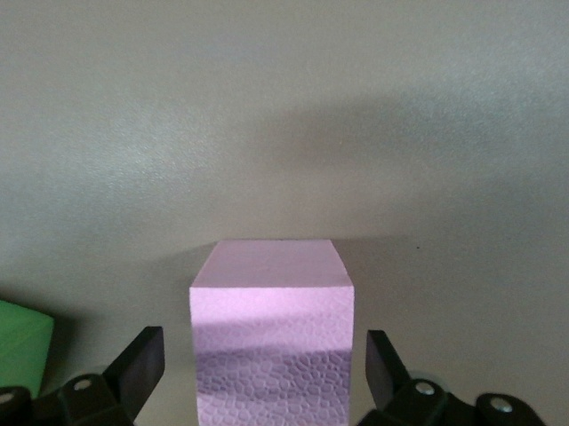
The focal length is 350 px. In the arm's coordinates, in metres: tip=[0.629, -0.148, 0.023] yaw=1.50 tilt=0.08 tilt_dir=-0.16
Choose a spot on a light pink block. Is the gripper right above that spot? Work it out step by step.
Light pink block: at (270, 328)
Spot straight below the gripper: (265, 346)
Error right in the picture ≈ 0.005 m
Error up in the picture ≈ 0.028 m
Picture right, in the arm's axes = (cos(yaw), sin(yaw)) = (cos(1.50), sin(1.50)) = (0.071, 0.997)
Picture up, in the arm's axes = (-sin(yaw), cos(yaw)) = (-0.997, 0.071)
Move = error right × picture right + error up × picture up = 0.005 × (0.071, 0.997) + 0.028 × (-0.997, 0.071) = (-0.028, 0.007) m
Target = tip + move = (0.629, -0.148) + (-0.028, 0.007) = (0.601, -0.141) m
Length of the move = √((-0.028)² + 0.007²) = 0.029 m
Lined up (within 0.02 m)? 0.029 ≥ 0.02, so no
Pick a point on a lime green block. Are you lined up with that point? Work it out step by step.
Lime green block: at (22, 341)
Spot straight below the gripper: (265, 346)
Error right in the picture ≈ -0.120 m
Error up in the picture ≈ 0.001 m
Picture right, in the arm's axes = (cos(yaw), sin(yaw)) = (cos(1.50), sin(1.50)) = (0.071, 0.997)
Picture up, in the arm's axes = (-sin(yaw), cos(yaw)) = (-0.997, 0.071)
Move = error right × picture right + error up × picture up = -0.120 × (0.071, 0.997) + 0.001 × (-0.997, 0.071) = (-0.010, -0.120) m
Target = tip + move = (0.629, -0.148) + (-0.010, -0.120) = (0.619, -0.268) m
Length of the move = √((-0.010)² + (-0.120)²) = 0.120 m
Lined up (within 0.02 m)? 0.120 ≥ 0.02, so no
